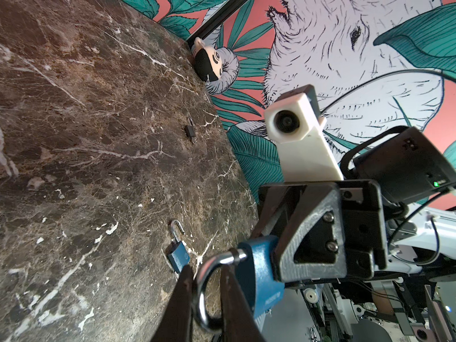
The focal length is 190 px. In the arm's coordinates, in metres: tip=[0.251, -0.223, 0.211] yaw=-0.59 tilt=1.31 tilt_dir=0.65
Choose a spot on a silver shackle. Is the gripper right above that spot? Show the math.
Silver shackle: at (217, 259)
Where the gripper would land: (47, 307)
Error right in the picture ≈ 0.000 m
Error up in the picture ≈ 0.006 m
Picture right, in the arm's axes = (cos(yaw), sin(yaw)) = (cos(-0.59), sin(-0.59)) = (0.831, -0.556)
Picture up, in the arm's axes = (-sin(yaw), cos(yaw)) = (0.556, 0.831)
Move = error right × picture right + error up × picture up = 0.000 × (0.831, -0.556) + 0.006 × (0.556, 0.831) = (0.003, 0.005) m
Goal = tip + move = (0.251, -0.223) + (0.003, 0.005) = (0.254, -0.218) m
Distance to move = √(0.003² + 0.005²) = 0.006 m
Lined up (within 0.02 m)? 0.006 < 0.02, so yes
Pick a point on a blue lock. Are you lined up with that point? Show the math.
Blue lock: at (263, 290)
Where the gripper would land: (47, 307)
Error right in the picture ≈ 0.036 m
Error up in the picture ≈ -0.003 m
Picture right, in the arm's axes = (cos(yaw), sin(yaw)) = (cos(-0.59), sin(-0.59)) = (0.831, -0.556)
Picture up, in the arm's axes = (-sin(yaw), cos(yaw)) = (0.556, 0.831)
Move = error right × picture right + error up × picture up = 0.036 × (0.831, -0.556) + (-0.003) × (0.556, 0.831) = (0.028, -0.023) m
Goal = tip + move = (0.251, -0.223) + (0.028, -0.023) = (0.279, -0.246) m
Distance to move = √(0.028² + (-0.023)²) = 0.036 m
Lined up (within 0.02 m)? 0.036 ≥ 0.02, so no
